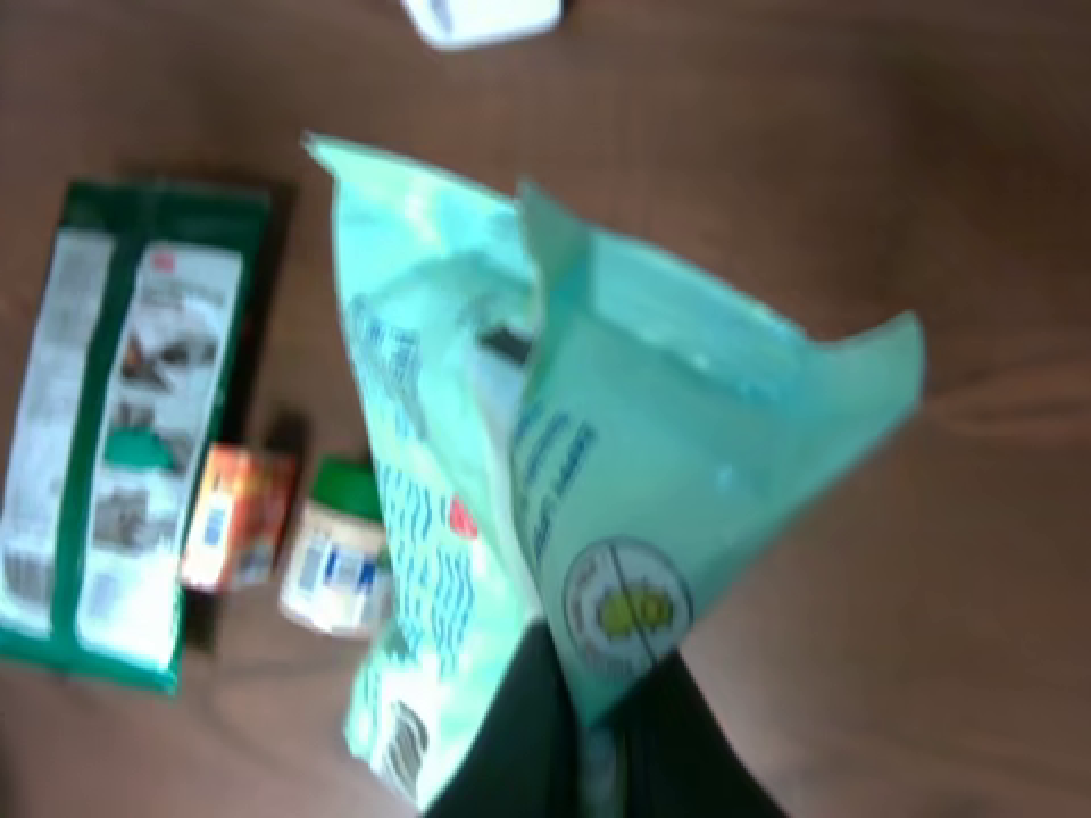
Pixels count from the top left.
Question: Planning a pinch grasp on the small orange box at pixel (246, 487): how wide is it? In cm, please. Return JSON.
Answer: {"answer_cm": 5.0}

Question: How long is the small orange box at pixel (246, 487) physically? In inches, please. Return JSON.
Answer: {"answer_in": 3.0}

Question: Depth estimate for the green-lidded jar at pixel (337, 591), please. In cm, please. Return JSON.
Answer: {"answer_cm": 36.9}

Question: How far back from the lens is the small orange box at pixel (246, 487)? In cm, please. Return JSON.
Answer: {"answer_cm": 40.4}

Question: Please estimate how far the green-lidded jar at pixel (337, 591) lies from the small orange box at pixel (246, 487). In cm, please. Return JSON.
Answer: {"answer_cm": 8.6}

